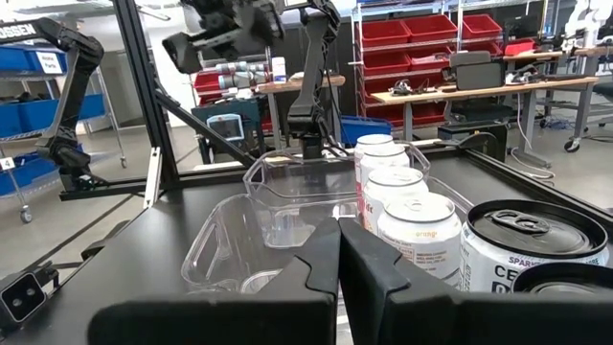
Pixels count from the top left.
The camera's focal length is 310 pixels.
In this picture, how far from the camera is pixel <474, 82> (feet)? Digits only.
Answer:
7.9
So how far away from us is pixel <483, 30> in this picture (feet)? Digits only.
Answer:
10.4
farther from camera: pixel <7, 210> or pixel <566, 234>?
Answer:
pixel <7, 210>
